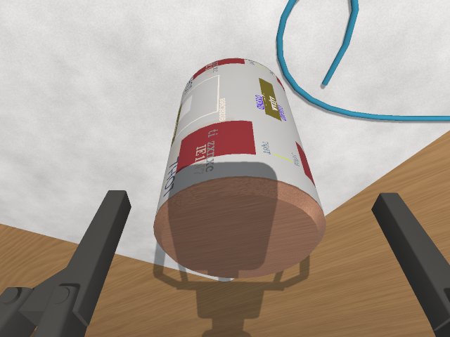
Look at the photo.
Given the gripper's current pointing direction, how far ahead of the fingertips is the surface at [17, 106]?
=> 4 inches.
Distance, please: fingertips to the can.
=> 1 inch.
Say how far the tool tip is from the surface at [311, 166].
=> 5 inches.
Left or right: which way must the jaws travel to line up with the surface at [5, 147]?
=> Left.
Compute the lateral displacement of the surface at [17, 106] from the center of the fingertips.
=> Left: 6 inches.
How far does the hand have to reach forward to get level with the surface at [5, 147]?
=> 4 inches.
